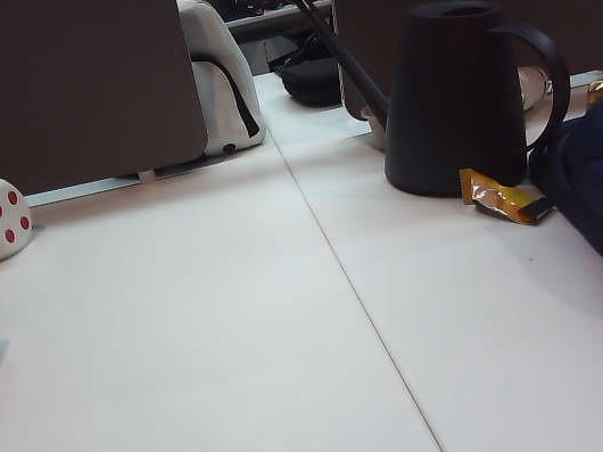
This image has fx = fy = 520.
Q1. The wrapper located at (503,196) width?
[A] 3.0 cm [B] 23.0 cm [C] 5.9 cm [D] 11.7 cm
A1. A

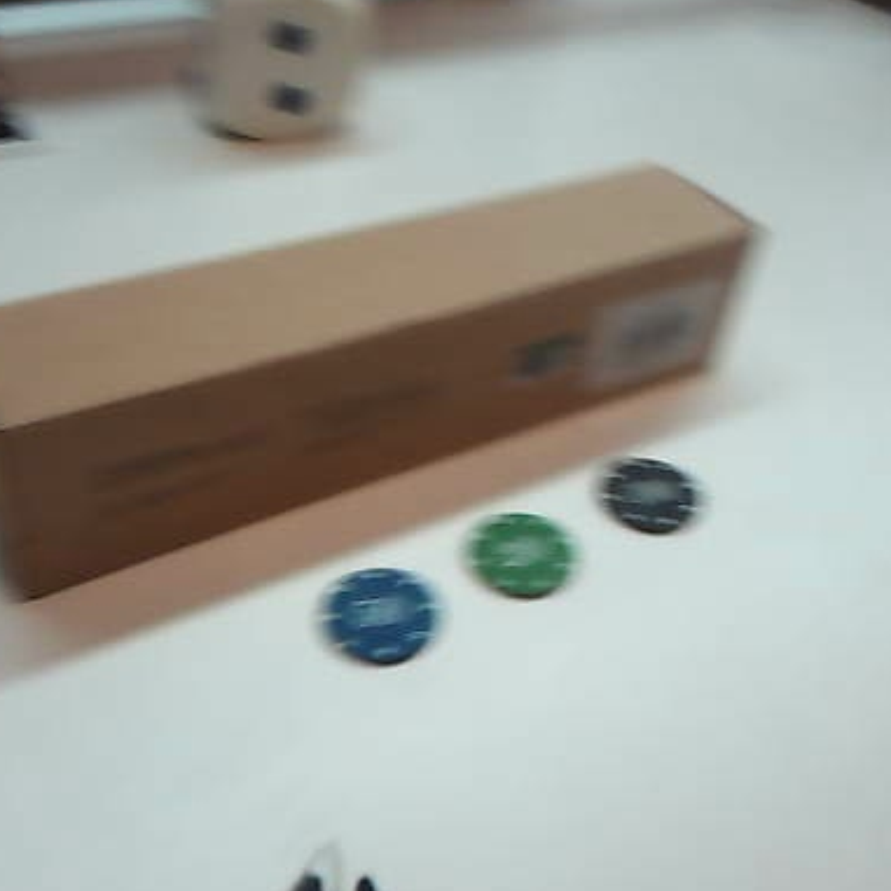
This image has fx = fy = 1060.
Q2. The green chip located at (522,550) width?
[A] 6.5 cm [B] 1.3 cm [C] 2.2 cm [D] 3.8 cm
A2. D

